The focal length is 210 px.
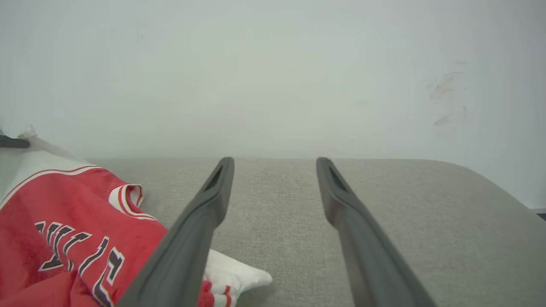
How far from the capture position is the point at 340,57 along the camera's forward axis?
19.50 inches

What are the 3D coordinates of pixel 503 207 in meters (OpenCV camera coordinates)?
(0.336, 0.081, 0.283)

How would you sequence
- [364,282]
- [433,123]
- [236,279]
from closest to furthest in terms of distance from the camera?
[364,282] → [236,279] → [433,123]

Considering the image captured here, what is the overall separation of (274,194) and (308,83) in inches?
13.03

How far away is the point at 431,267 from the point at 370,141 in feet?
1.389

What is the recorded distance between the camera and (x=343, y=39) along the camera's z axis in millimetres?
478

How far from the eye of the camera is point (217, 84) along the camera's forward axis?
1.784ft

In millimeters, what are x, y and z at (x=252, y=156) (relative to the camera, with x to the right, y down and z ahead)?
(-59, 13, 629)

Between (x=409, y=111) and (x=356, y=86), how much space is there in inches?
6.33

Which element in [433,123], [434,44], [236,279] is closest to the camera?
[236,279]

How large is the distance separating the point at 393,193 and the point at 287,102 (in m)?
0.339

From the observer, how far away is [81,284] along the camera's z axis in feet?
0.529

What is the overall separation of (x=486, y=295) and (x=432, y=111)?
1.603 ft

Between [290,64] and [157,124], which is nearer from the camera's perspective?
[290,64]

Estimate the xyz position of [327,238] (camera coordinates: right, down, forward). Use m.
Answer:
(0.065, 0.100, 0.240)

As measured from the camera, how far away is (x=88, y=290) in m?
0.155

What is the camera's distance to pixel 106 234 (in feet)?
0.615

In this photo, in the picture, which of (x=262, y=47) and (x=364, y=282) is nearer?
(x=364, y=282)

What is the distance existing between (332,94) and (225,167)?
496 millimetres

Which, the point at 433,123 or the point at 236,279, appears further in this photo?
the point at 433,123

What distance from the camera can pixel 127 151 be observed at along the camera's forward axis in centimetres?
65.6

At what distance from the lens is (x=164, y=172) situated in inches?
15.61

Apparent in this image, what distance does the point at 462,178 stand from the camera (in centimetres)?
35.2
